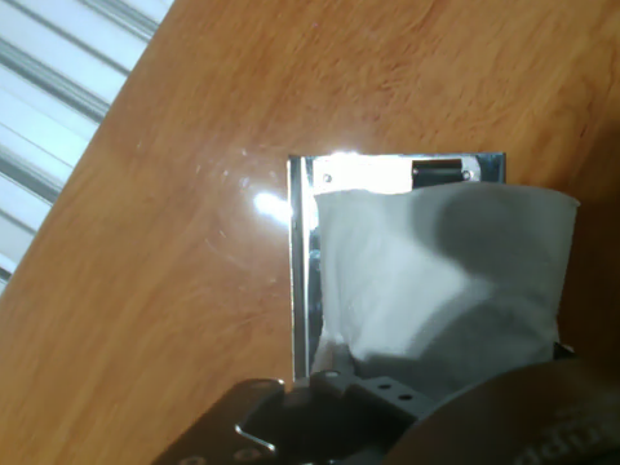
**How far off is the spot at 222,212 from whoever took this picture in centimeters?**
Approx. 28.6 centimeters.

**What's the range from the camera to the spot at 178,147 in centimeters?**
Approx. 28.6 centimeters.

**How far away from the viewer does the spot at 581,32 sit in centimeters?**
Approx. 27.1 centimeters.

**depth from camera for the spot at 262,265
Measure in centimeters.**
Approx. 28.5 centimeters.

